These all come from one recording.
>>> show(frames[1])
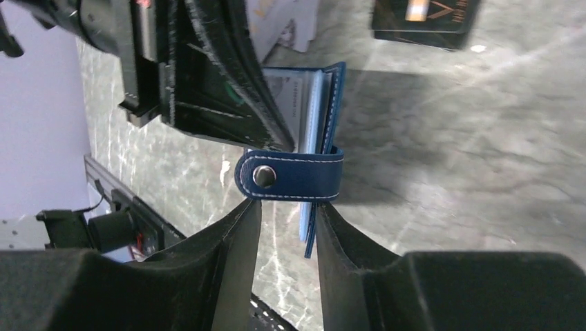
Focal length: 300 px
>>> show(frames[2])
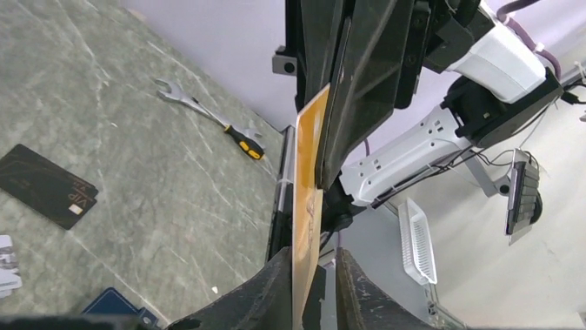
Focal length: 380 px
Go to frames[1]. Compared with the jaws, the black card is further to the right in the image.
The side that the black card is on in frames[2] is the left.
